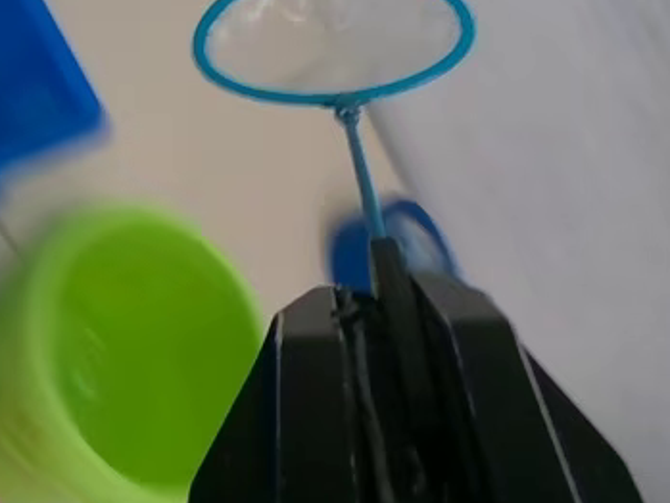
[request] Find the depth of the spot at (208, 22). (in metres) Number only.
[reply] 0.245
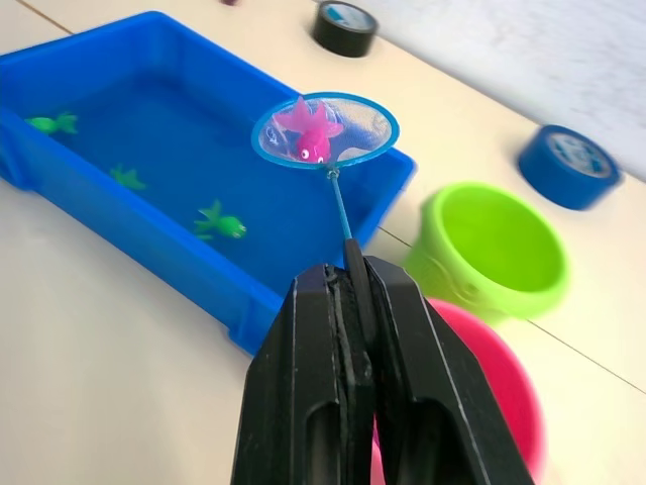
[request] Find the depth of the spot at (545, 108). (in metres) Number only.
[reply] 0.642
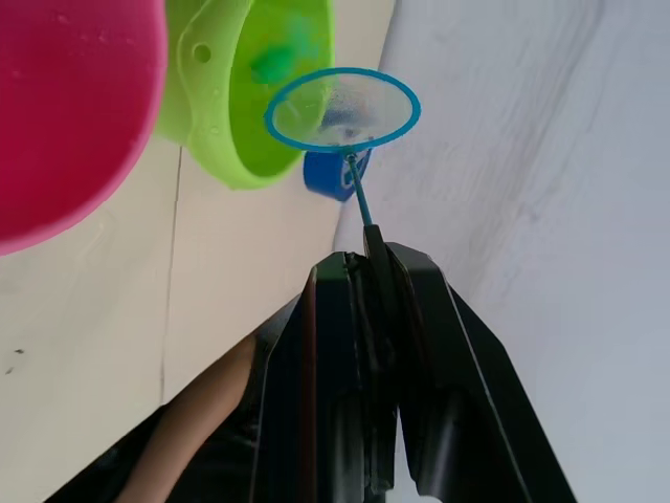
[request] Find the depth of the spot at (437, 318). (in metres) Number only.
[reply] 0.065
